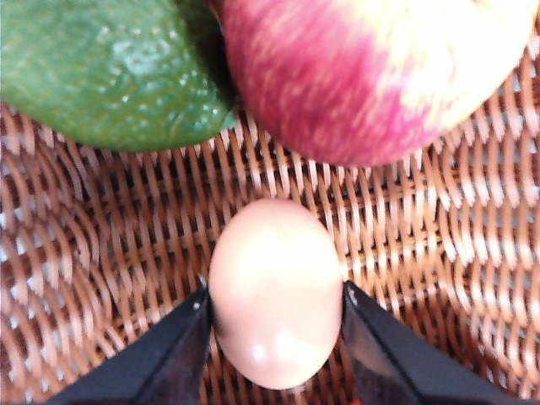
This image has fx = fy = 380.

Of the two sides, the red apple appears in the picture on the right.
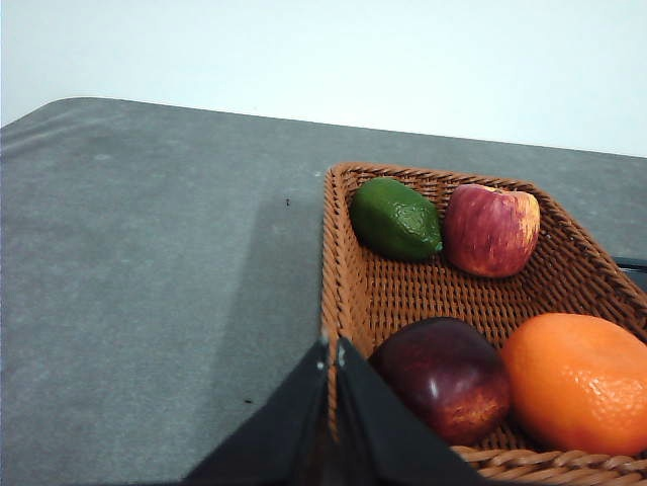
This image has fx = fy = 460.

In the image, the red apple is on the right.
